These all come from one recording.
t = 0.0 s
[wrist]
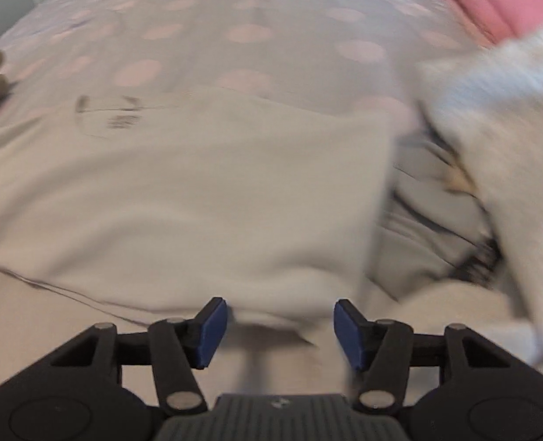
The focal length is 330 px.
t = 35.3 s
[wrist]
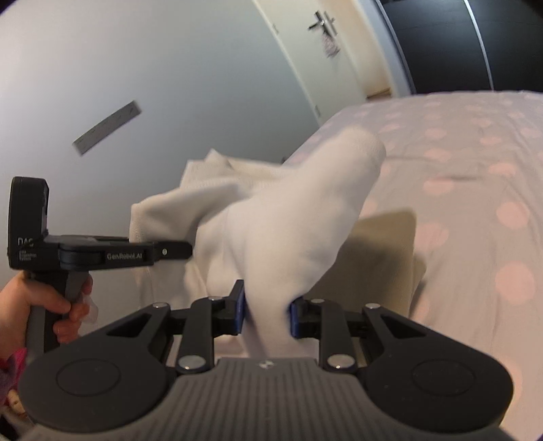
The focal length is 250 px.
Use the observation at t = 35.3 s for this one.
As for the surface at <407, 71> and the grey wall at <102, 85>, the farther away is the surface at <407, 71>.
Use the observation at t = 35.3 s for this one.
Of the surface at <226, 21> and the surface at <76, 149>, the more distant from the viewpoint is the surface at <226, 21>.
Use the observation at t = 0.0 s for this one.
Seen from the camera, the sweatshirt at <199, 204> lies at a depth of 28.4 cm.
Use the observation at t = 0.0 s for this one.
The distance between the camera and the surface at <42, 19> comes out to 72.7 cm.
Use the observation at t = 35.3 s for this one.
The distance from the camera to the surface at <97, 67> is 95.7 cm.
